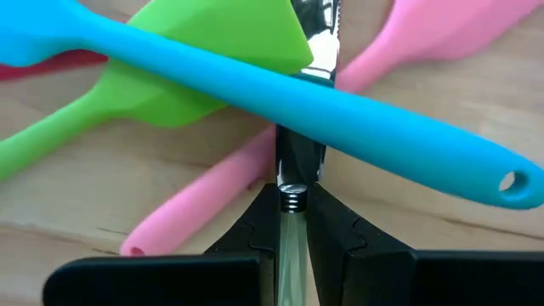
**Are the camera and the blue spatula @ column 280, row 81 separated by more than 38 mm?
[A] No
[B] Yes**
[B] Yes

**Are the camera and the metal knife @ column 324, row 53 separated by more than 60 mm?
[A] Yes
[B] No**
[A] Yes

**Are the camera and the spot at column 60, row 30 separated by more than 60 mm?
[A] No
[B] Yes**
[B] Yes

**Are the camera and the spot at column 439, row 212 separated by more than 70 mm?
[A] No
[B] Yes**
[B] Yes

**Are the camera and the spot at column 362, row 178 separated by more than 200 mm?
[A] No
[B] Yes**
[A] No

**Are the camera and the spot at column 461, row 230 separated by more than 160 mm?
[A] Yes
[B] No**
[B] No

